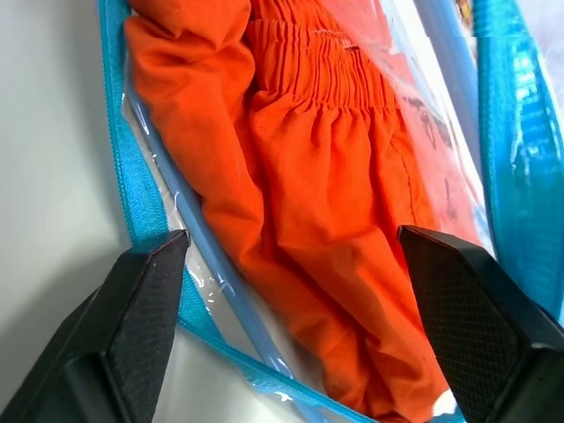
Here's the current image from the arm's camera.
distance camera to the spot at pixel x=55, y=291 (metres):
0.083
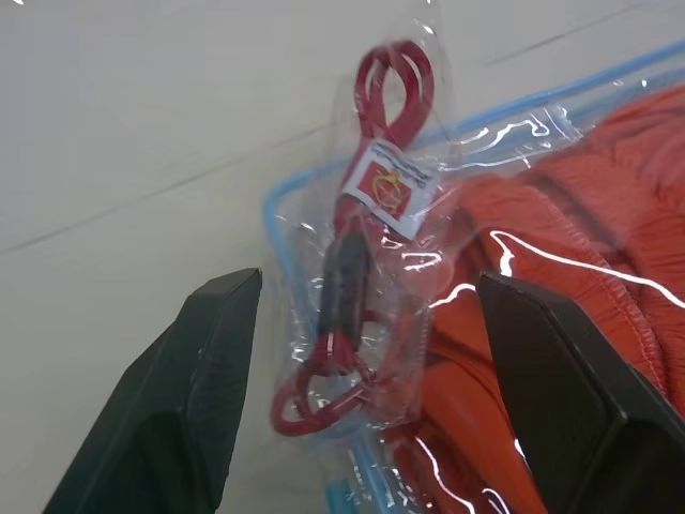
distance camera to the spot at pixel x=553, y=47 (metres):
0.248
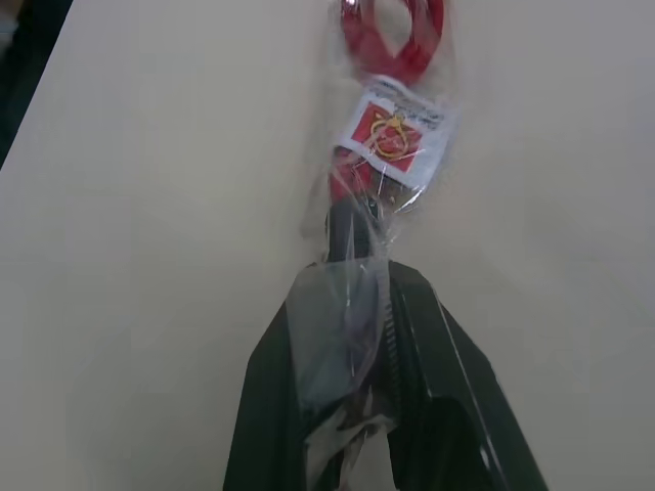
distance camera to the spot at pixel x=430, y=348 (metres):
0.063
